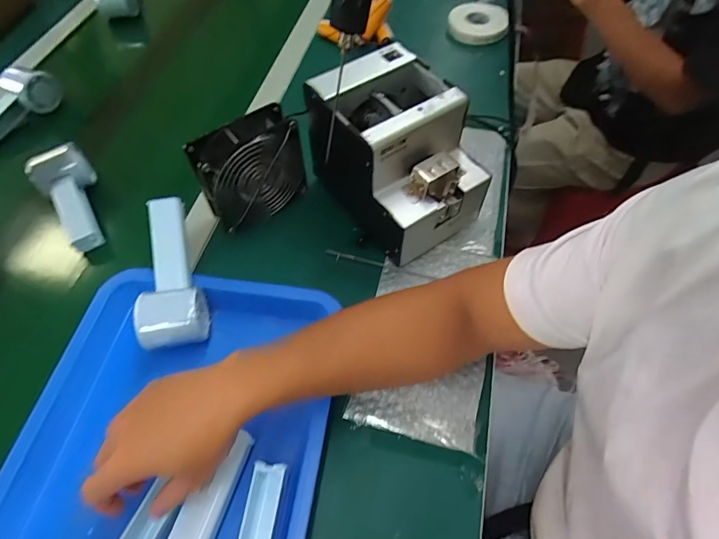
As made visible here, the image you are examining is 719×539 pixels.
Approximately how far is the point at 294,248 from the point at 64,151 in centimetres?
31.5

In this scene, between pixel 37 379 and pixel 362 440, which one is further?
pixel 37 379

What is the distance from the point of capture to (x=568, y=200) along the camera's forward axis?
38.44 inches

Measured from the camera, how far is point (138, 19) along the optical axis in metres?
0.894

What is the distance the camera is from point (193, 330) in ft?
1.427

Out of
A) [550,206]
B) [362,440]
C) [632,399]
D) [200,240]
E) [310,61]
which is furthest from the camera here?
[550,206]

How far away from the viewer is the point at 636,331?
0.894ft

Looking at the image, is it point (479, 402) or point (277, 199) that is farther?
point (277, 199)

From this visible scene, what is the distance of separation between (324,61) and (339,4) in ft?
0.976

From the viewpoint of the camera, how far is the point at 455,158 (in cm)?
49.6

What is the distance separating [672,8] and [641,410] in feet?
2.344

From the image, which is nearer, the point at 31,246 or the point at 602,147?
the point at 31,246

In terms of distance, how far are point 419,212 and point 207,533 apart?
34.5 centimetres

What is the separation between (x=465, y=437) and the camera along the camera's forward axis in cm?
41.4

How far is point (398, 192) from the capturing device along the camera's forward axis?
464 millimetres

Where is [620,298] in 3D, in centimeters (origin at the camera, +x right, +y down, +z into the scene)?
(16.3, 1.8, 27.8)

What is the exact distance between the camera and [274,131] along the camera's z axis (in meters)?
0.485

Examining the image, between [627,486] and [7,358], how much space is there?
34.30 inches

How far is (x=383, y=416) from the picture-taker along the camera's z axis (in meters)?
0.425

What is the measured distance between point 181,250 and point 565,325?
14.51 inches

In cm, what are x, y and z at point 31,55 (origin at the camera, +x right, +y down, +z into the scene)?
(-64.1, -41.8, 87.1)

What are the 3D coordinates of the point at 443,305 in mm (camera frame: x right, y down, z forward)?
(70, 30, 372)

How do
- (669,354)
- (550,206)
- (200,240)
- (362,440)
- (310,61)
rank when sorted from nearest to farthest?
(669,354) < (362,440) < (200,240) < (310,61) < (550,206)
